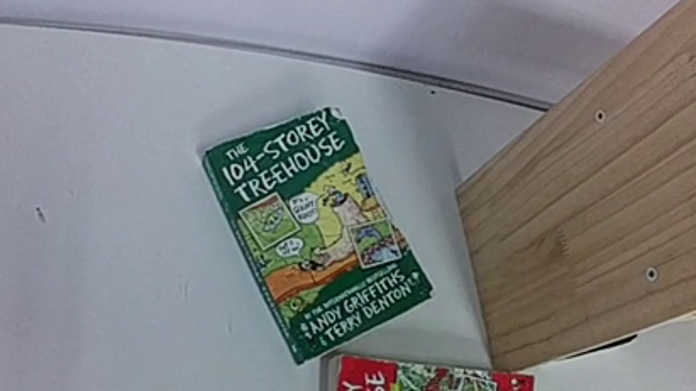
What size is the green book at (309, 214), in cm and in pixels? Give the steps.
Real span: about 19.6 cm
Edge pixels: (267, 128), (366, 330)
Span in the image = sqrt((366 - 267)^2 + (330 - 128)^2) = 225 px
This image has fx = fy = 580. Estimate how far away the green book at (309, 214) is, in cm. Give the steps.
Distance = focal length * real span / span in the image = 580 * 19.6 / 225 = 50.5 cm
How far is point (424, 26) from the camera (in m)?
0.59
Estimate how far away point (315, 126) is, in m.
0.51
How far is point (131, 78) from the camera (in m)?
0.47
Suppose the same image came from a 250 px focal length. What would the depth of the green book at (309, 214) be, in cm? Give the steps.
Distance = focal length * real span / span in the image = 250 * 19.6 / 225 = 21.8 cm
